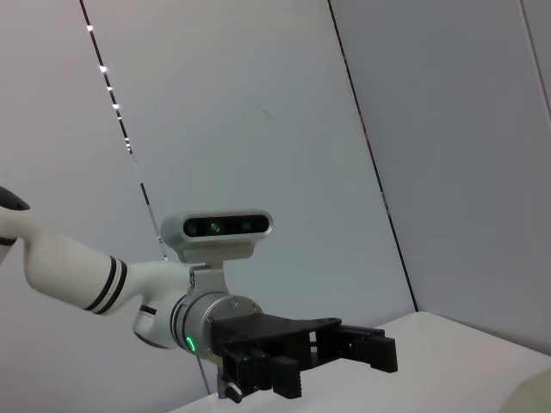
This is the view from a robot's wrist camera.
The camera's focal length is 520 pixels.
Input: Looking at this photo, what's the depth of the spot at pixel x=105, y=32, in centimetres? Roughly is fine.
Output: About 82 cm.
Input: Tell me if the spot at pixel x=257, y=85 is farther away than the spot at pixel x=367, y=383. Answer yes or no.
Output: Yes.
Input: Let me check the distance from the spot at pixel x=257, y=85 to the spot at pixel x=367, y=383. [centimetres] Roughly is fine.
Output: About 50 cm.
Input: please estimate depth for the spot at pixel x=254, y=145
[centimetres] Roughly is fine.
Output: About 88 cm.
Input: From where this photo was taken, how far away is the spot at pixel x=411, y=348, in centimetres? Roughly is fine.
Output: About 81 cm.
